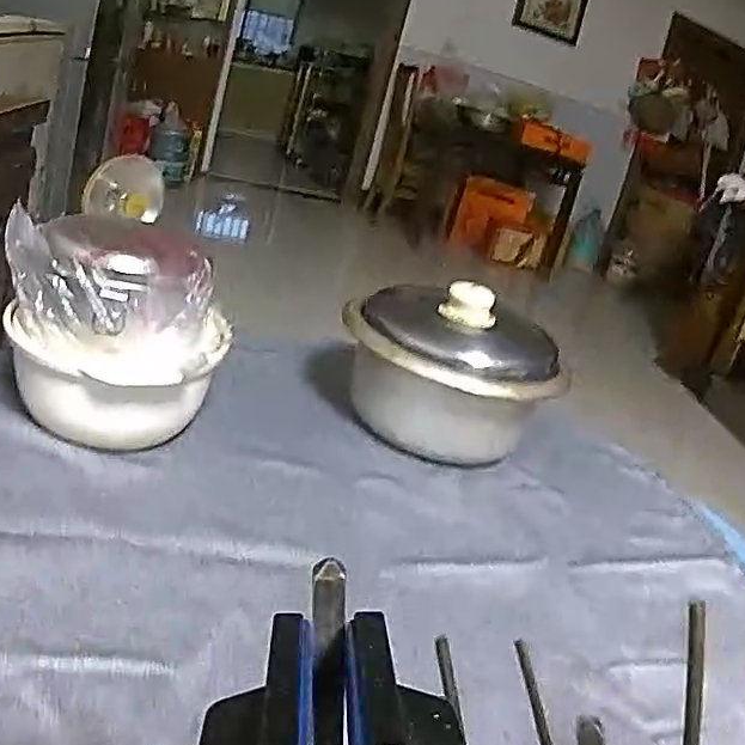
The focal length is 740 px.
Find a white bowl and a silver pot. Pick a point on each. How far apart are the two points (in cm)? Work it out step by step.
White bowl: pixel (101, 415), depth ≈ 52.0 cm
Silver pot: pixel (452, 372), depth ≈ 59.3 cm
Gap across the image ≈ 27.1 cm
Depth gap = 59.3 - 52.0 = 7.3 cm
Total distance = sqrt(gap across the image^2 + depth gap^2) = sqrt(27.1^2 + 7.3^2) = 28.1 cm
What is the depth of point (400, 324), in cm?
63.2
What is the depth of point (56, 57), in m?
2.17
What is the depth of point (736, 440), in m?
2.66
